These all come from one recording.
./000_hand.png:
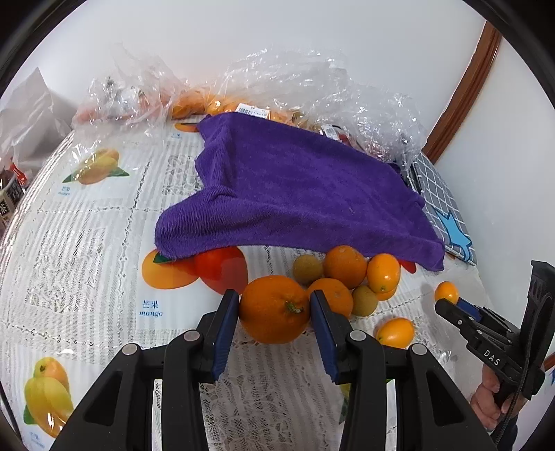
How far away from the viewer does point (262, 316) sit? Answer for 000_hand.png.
approx. 104mm
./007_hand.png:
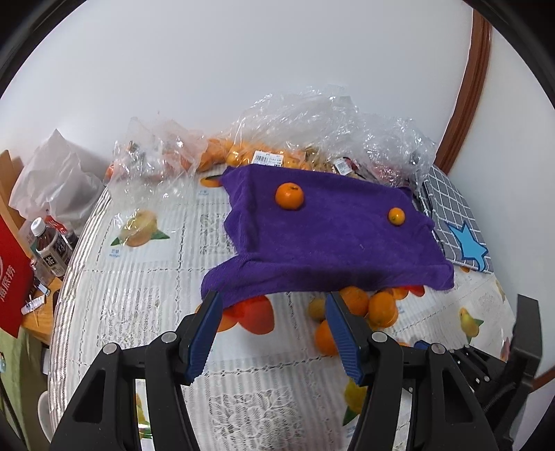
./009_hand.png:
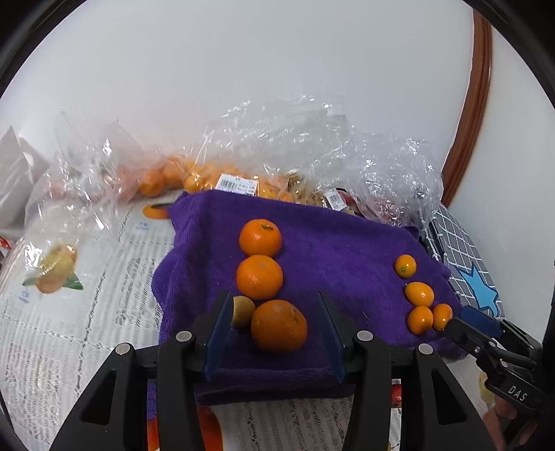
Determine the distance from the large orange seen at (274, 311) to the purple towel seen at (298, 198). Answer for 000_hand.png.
approx. 166mm
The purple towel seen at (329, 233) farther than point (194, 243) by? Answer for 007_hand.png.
approx. 47mm
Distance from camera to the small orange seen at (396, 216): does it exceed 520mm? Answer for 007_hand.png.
nope
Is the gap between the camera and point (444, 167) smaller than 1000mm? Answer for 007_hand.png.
yep
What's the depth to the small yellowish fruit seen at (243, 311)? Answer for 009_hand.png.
approx. 149mm
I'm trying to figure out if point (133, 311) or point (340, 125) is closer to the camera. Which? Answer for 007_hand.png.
point (133, 311)
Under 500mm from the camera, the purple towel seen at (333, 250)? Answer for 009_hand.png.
yep
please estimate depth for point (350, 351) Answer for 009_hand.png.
approx. 69mm
